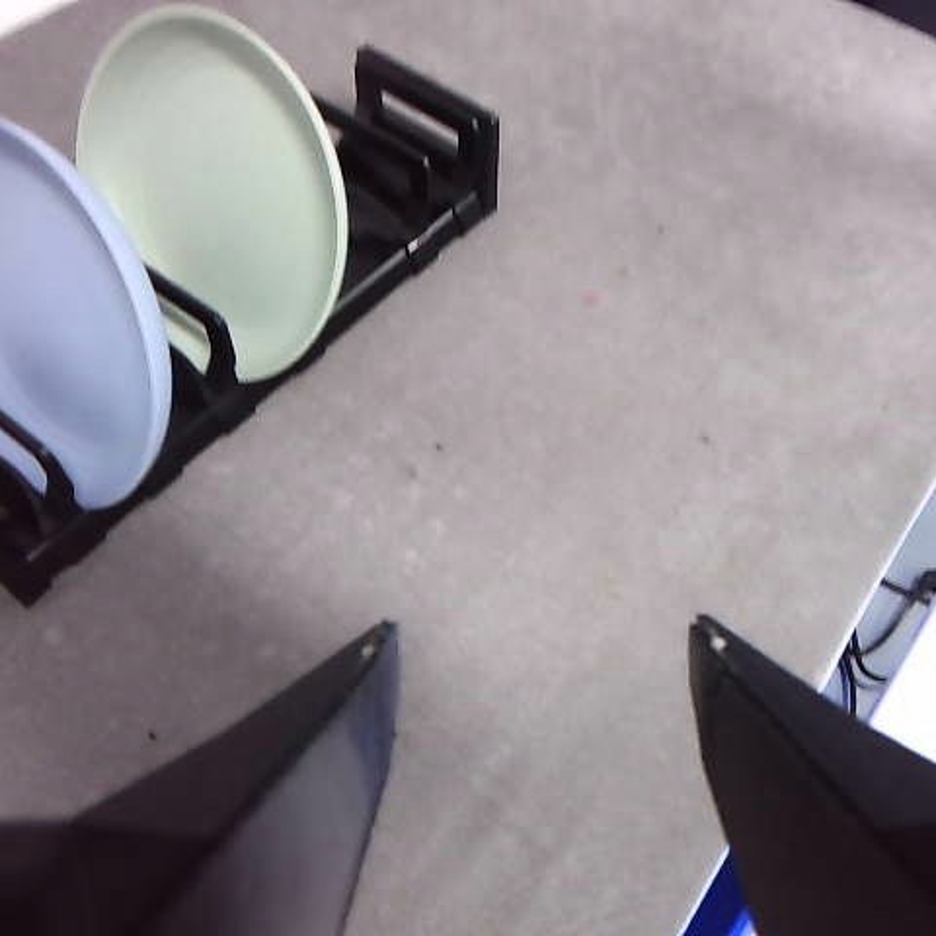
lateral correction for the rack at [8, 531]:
left
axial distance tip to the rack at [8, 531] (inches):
12
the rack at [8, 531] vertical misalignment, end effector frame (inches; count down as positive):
5
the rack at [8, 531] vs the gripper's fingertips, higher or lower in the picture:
higher
